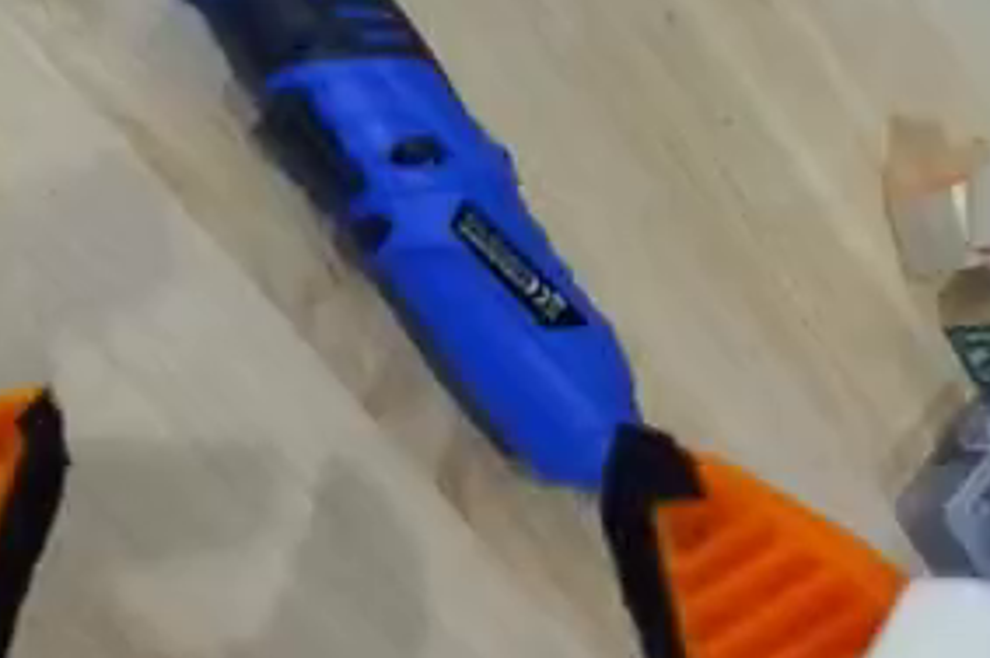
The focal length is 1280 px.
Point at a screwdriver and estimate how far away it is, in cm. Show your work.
Position in the image: (397, 180)
Endpoints: (341, 231), (482, 127)
Span in pixels = √((482 - 341)² + (231 - 127)²) = 175 px
Physical span ≈ 4.9 cm
Depth = focal length × physical span / span in pixels = 1280 × 4.9 / 175 = 35.8 cm
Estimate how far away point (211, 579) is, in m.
0.363
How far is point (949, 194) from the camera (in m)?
0.448
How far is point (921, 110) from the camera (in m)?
0.483
